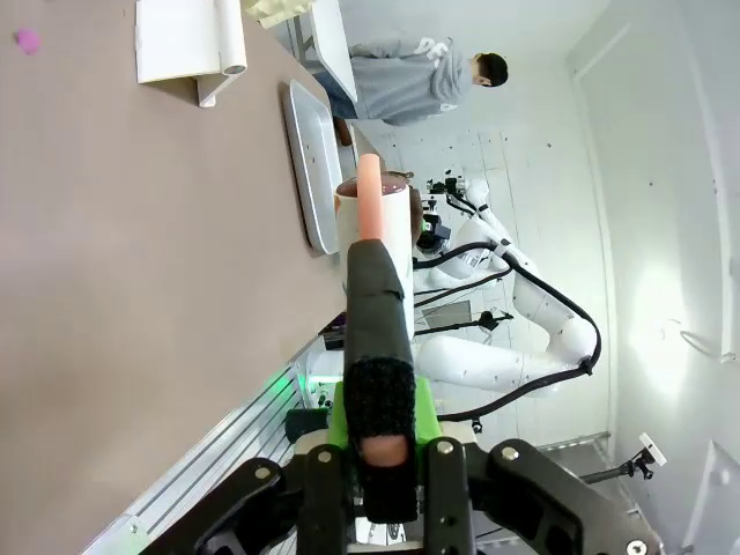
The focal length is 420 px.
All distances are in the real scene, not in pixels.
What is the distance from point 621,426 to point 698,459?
1.36 m

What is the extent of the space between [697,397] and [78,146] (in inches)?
147.11

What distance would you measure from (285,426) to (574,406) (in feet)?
13.75

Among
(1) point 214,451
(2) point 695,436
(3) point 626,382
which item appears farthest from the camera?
(3) point 626,382

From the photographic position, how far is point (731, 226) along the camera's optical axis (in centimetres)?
208.0

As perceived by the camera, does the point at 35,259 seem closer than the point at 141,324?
Yes

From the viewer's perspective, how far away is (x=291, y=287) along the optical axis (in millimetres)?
669

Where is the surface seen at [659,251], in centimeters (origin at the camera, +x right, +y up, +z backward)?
(241.2, 41.0, -300.9)

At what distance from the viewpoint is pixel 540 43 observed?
11.423 feet

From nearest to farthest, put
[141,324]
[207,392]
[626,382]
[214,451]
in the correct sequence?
[141,324], [207,392], [214,451], [626,382]

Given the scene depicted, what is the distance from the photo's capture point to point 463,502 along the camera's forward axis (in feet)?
0.28

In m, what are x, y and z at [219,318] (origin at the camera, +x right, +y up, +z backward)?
(-0.176, -0.021, -0.439)

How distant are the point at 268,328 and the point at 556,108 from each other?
4359 mm

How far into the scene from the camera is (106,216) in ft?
0.93

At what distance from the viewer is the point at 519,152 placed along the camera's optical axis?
395.1 cm

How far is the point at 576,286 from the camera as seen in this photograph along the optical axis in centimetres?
404.0

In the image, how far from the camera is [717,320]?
233.7 cm

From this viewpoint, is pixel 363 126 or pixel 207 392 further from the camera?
pixel 363 126

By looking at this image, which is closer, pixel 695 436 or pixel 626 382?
pixel 695 436

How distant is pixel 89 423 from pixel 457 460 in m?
0.27

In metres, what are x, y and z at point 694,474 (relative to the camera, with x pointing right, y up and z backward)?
(2.628, -1.457, -2.545)

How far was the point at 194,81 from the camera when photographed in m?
0.42

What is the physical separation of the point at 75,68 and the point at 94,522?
0.34 metres
